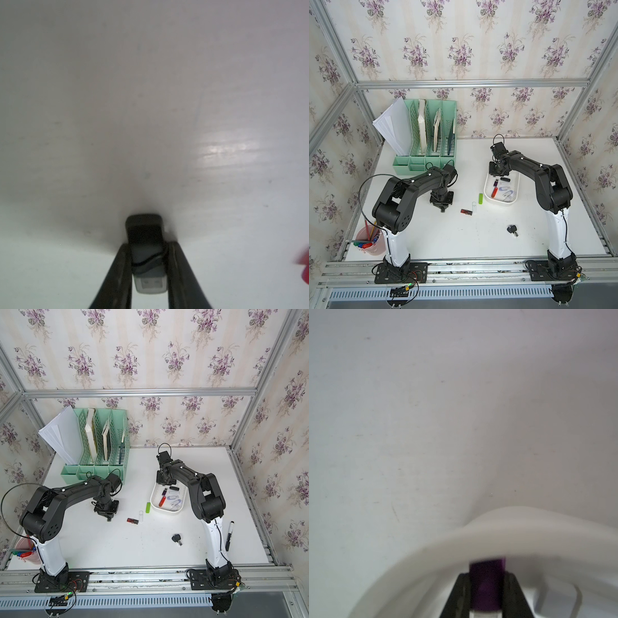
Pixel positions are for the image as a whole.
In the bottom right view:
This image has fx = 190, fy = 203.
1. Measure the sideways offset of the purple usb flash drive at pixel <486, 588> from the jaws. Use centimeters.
Something like 0.3 cm to the right.
